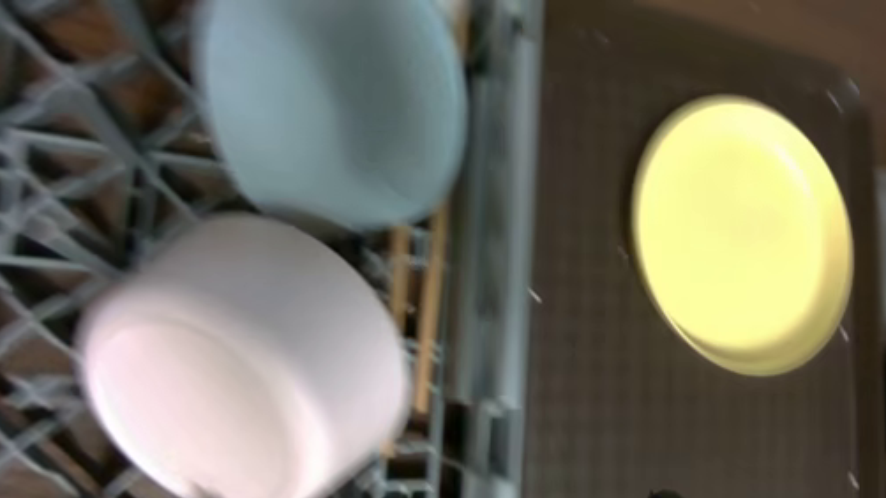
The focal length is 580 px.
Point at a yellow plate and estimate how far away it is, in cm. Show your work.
Pixel: (742, 226)
Opposite edges: (697, 101), (787, 370)
Size in pixels = √((787 - 697)² + (370 - 101)²) = 284 px
Real size ≈ 19.3 cm
Depth = focal length × real size / size in pixels = 580 × 19.3 / 284 = 39.4 cm
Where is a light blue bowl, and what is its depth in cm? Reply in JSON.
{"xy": [330, 78], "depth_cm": 19.3}
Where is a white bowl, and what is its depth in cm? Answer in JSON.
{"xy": [244, 373], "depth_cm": 18.0}
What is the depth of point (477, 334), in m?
0.270
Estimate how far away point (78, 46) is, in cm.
26.5
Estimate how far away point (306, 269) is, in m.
0.197
